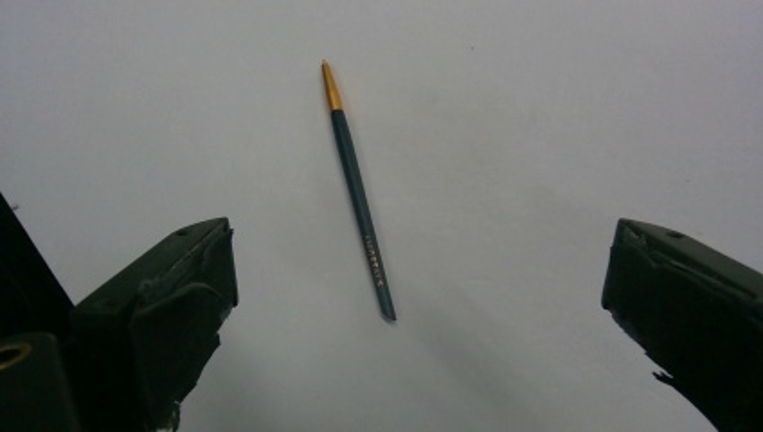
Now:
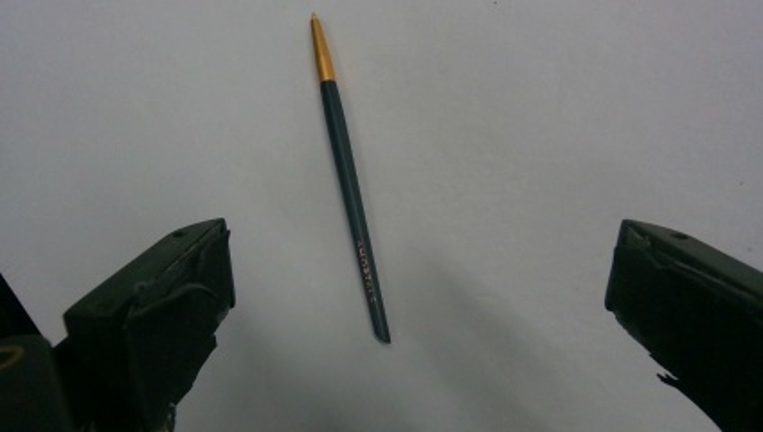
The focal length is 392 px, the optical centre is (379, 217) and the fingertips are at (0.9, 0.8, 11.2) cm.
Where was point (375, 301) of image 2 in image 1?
[381, 285]
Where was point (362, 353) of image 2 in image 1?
[370, 330]
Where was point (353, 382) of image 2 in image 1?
[363, 356]
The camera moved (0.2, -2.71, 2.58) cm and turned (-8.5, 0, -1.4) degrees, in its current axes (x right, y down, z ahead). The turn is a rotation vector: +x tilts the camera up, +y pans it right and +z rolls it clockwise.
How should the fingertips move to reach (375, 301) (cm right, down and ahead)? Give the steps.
Match in image 1: (381, 285)
Lens distortion: small
Corrected for the turn = (381, 285) rotated by (8.5, 0, 1.4) degrees = (380, 226)
Shift in y = 226 − 301 = -75 px
Pixels from centre = 226 − 217 = 9 px
Depth = (focal length × move down − pixels from centre × move ahead) / shift = (392 × (-2.71) − 9 × 2.58) / (-75) = (-1062.32 − 23.22) / (-75) = -1085.54 / (-75) = 14.5 cm
Right of the camera = (x − centre x) × depth / focal length = (375 − 379) × 14.5 / 392 = -0.1 cm
Down from the camera = (y − centre y) × depth / focal length = (301 − 217) × 14.5 / 392 = 3.1 cm
From the fingertips = (right, down, depth) − fingertips = (-0.1, 3.1, 14.5) − (0.9, 0.8, 11.2) = (-1.0, 2.3, 3.3) cm
Is that point where the fingertips would close? no
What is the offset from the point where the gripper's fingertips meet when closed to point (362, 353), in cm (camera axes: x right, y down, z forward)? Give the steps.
Match in image 1: (370, 330)
Lens distortion: small
Corrected for the turn = (370, 330) rotated by (8.5, 0, 1.4) degrees = (368, 269)
Shift in y = 269 − 353 = -84 px
Pixels from centre = 269 − 217 = 52 px
Depth = (focal length × move down − pixels from centre × move ahead) / shift = (392 × (-2.71) − 52 × 2.58) / (-84) = (-1062.32 − 134.16) / (-84) = -1196.48 / (-84) = 14.2 cm
Right of the camera = (x − centre x) × depth / focal length = (362 − 379) × 14.2 / 392 = -0.6 cm
Down from the camera = (y − centre y) × depth / focal length = (353 − 217) × 14.2 / 392 = 4.9 cm
From the fingertips = (right, down, depth) − fingertips = (-0.6, 4.9, 14.2) − (0.9, 0.8, 11.2) = (-1.5, 4.1, 3.0) cm
Is that point where the fingertips would close? no
